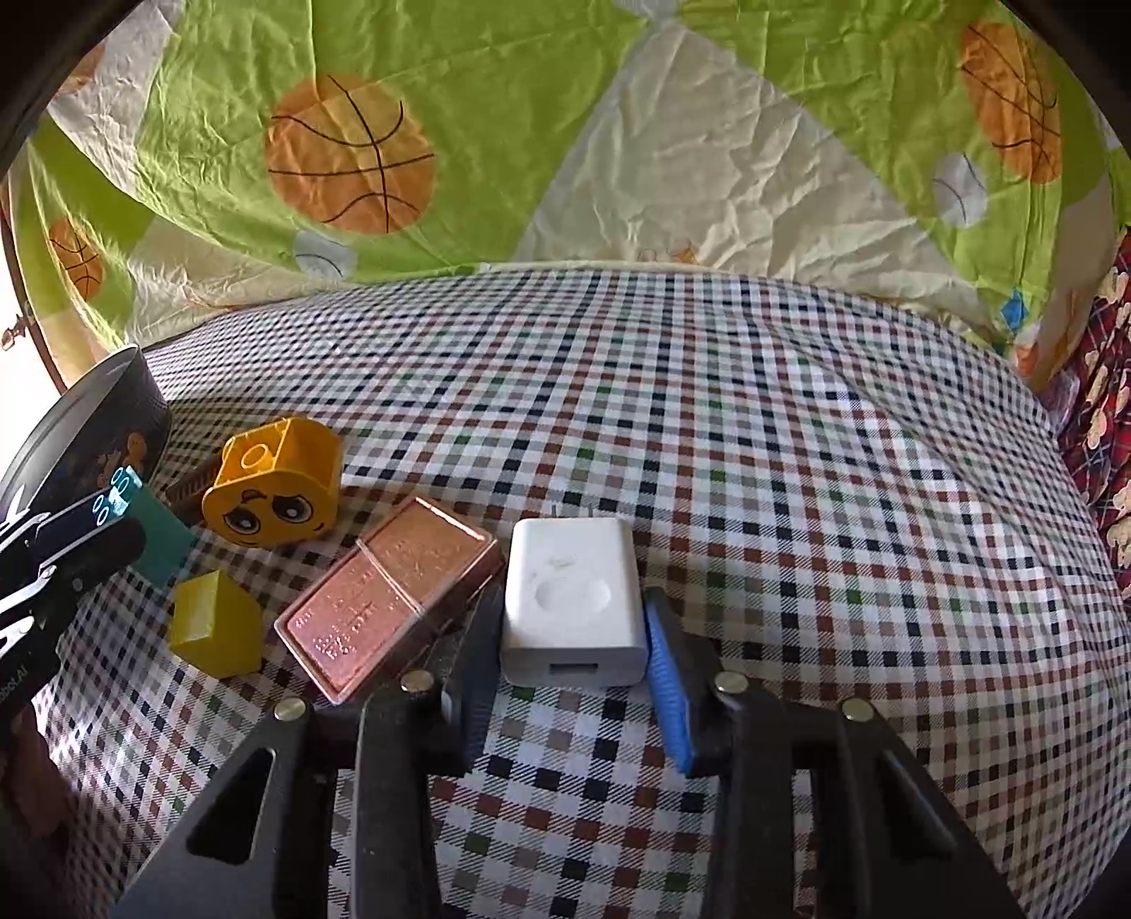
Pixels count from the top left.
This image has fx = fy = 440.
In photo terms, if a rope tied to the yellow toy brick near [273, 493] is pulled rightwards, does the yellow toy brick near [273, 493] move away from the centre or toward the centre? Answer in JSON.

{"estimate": "toward the centre"}

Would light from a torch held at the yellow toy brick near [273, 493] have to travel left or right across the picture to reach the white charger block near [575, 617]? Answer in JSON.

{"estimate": "right"}

